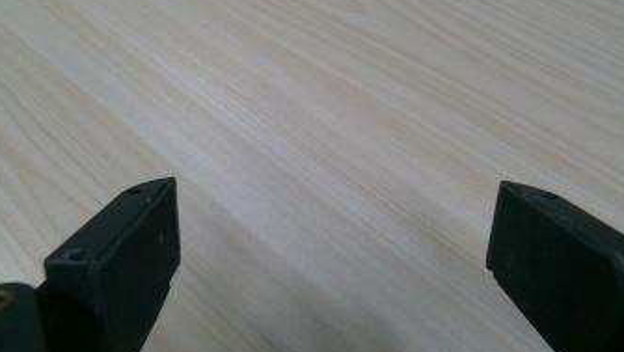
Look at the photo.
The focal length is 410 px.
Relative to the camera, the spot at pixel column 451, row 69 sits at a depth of twenty centimetres.
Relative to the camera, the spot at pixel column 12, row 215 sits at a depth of fourteen centimetres.
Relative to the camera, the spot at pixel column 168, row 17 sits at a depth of nineteen centimetres.
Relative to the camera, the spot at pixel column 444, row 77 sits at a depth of nineteen centimetres.
